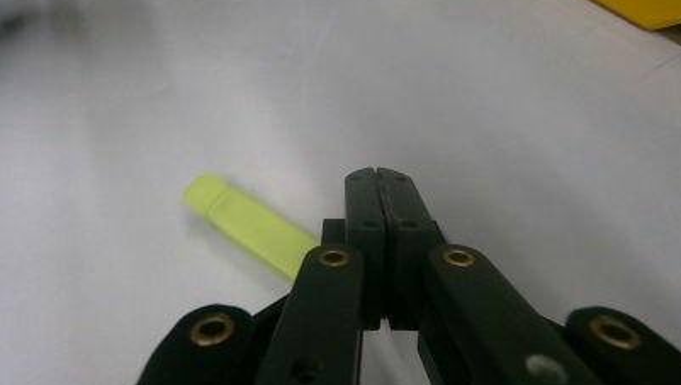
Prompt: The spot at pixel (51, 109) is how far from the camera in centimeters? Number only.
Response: 15.9

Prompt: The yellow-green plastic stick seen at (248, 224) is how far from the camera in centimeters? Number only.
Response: 11.8

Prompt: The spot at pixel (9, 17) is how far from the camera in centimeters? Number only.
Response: 19.7

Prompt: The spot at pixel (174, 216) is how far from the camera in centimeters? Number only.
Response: 12.7

